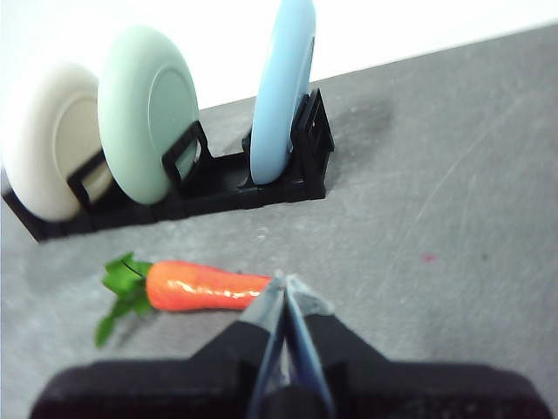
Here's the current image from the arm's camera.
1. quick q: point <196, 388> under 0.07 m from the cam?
yes
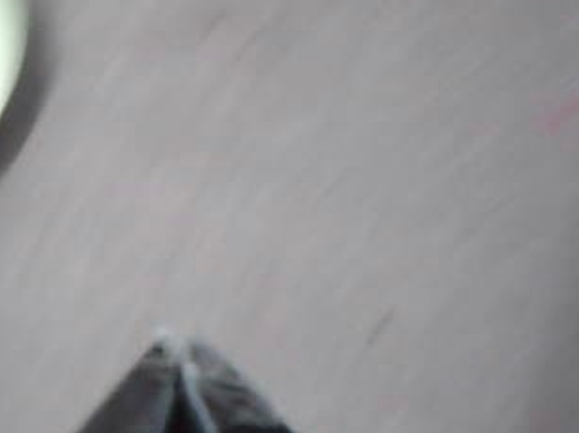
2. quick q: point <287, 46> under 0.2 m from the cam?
no
